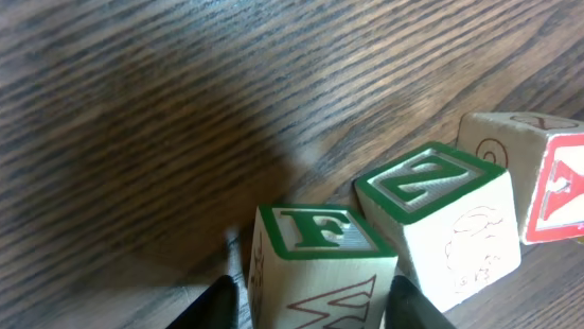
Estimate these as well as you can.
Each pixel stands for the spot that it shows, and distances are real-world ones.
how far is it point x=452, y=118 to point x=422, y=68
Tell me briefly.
Looks like 20 millimetres.

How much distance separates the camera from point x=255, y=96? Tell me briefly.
Maybe 89 millimetres.

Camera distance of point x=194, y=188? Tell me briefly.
Roughly 92 millimetres from the viewpoint.

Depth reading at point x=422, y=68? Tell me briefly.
Roughly 98 millimetres.

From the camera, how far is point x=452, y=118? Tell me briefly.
105 millimetres from the camera.

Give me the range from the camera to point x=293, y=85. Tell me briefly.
Somewhere near 90 millimetres.

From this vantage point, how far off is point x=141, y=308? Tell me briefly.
It's about 99 millimetres away.

